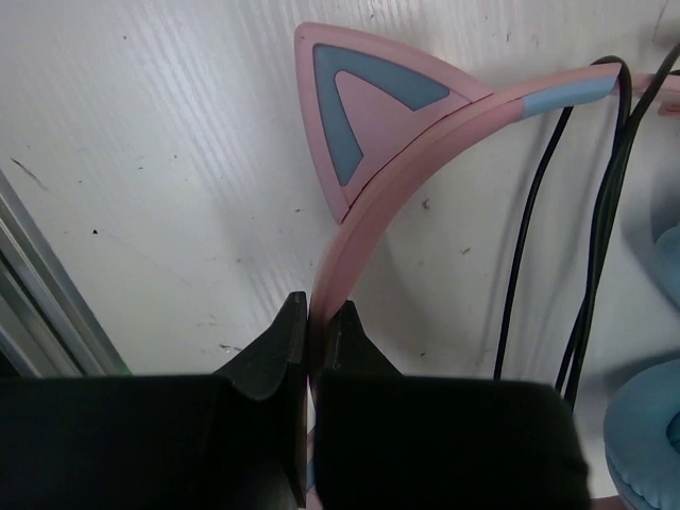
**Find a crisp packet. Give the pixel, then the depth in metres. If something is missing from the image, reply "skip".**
skip

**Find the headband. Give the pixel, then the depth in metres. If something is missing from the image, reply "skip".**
[394, 202], 0.117 m

